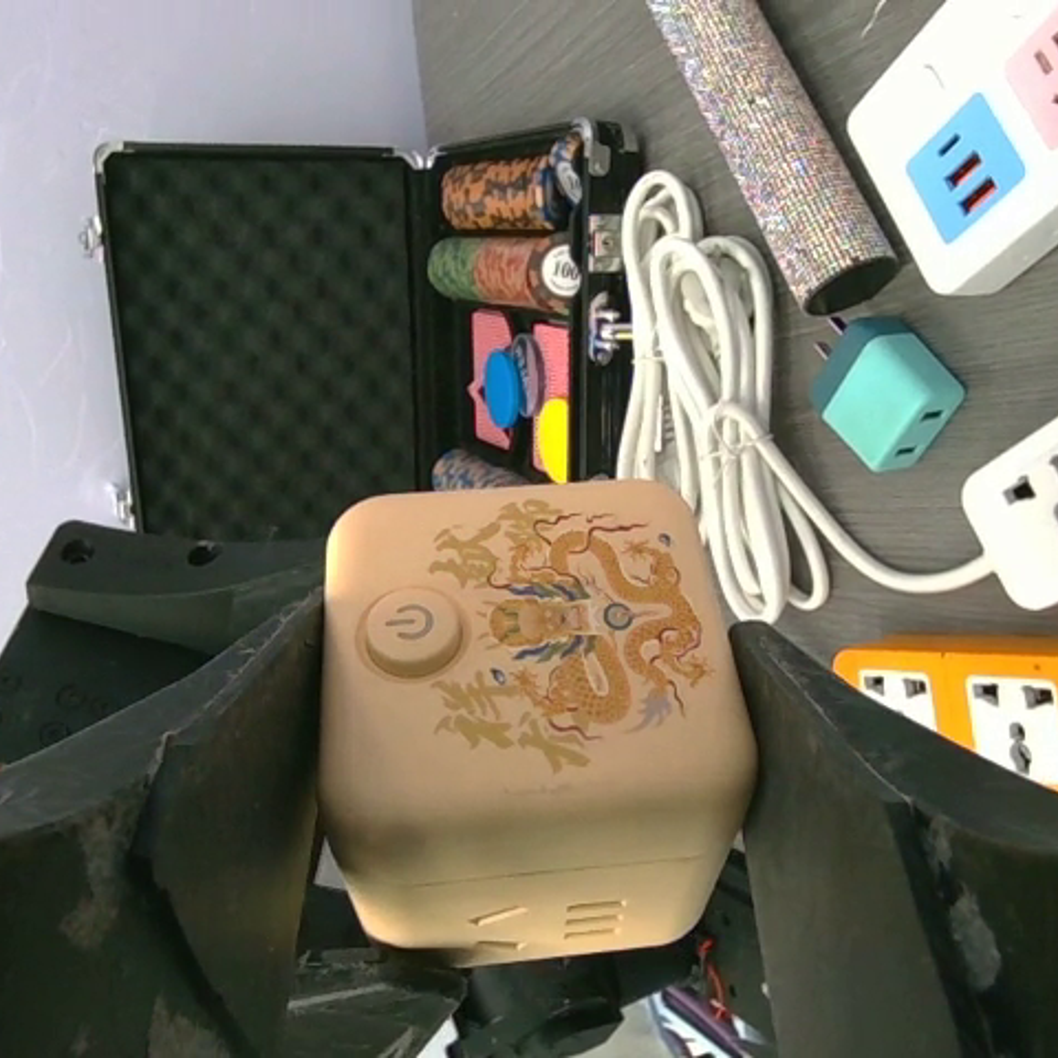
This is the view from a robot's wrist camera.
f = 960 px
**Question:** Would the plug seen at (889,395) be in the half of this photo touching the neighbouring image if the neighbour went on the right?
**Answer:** Yes

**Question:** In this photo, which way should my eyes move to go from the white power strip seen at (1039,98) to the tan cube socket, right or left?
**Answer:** Left

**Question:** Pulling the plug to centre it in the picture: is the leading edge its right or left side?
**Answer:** Left

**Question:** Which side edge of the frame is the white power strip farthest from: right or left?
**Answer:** Left

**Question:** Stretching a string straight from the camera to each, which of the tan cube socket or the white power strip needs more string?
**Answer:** The white power strip

